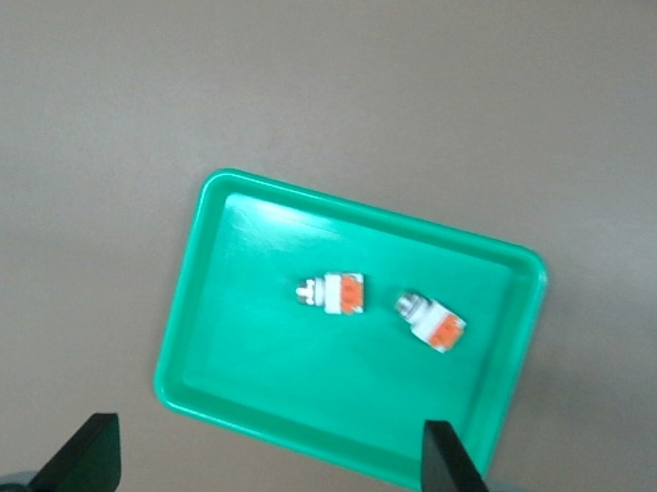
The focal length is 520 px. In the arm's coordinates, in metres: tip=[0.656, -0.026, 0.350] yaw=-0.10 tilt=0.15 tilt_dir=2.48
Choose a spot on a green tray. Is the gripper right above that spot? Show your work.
Green tray: at (260, 356)
Going straight down, the gripper lands at: (339, 312)
Error right in the image ≈ -0.082 m
Error up in the image ≈ -0.043 m
Image right, in the arm's axes = (cos(yaw), sin(yaw)) = (cos(-0.10), sin(-0.10)) = (0.995, -0.100)
Image up, in the arm's axes = (-sin(yaw), cos(yaw)) = (0.100, 0.995)
Move = error right × image right + error up × image up = -0.082 × (0.995, -0.100) + (-0.043) × (0.100, 0.995) = (-0.086, -0.035) m
New position = tip + move = (0.656, -0.026) + (-0.086, -0.035) = (0.570, -0.061) m
Length of the move = √((-0.086)² + (-0.035)²) = 0.093 m
Lined up (within 0.02 m)? 0.093 ≥ 0.02, so no
